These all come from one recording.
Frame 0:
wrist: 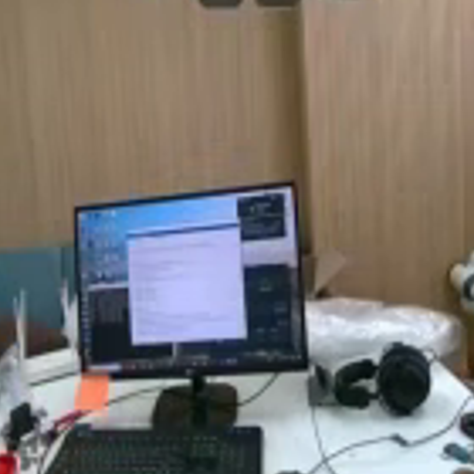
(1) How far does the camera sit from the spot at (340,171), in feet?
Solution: About 8.4 feet
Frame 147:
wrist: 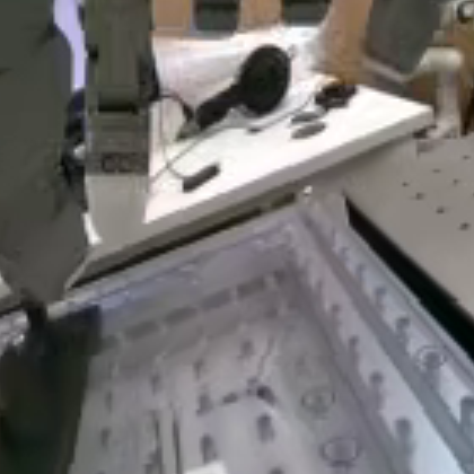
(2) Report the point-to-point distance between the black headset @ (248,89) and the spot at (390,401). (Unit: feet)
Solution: About 2.6 feet
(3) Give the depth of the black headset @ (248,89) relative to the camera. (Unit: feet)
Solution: About 3.0 feet
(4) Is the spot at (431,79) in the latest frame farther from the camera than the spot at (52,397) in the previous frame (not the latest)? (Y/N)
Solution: Y
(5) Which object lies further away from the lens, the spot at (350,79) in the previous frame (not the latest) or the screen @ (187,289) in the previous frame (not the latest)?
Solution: The spot at (350,79) in the previous frame (not the latest)
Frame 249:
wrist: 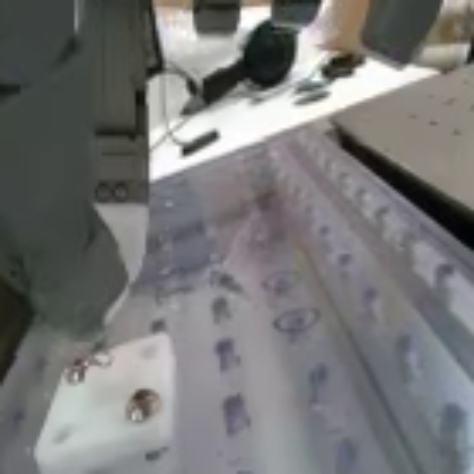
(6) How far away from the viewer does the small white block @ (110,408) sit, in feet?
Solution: About 0.5 feet
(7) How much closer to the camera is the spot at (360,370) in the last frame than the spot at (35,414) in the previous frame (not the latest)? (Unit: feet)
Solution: 0.3 feet
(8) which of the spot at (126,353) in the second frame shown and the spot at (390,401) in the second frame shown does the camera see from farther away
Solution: The spot at (126,353) in the second frame shown
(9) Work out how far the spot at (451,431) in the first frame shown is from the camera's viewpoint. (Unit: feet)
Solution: About 3.3 feet
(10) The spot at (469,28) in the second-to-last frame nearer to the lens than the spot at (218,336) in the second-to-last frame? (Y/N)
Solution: N
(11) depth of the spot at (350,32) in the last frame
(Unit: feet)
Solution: About 8.1 feet
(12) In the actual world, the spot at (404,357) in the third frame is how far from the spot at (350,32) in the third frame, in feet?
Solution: About 8.3 feet
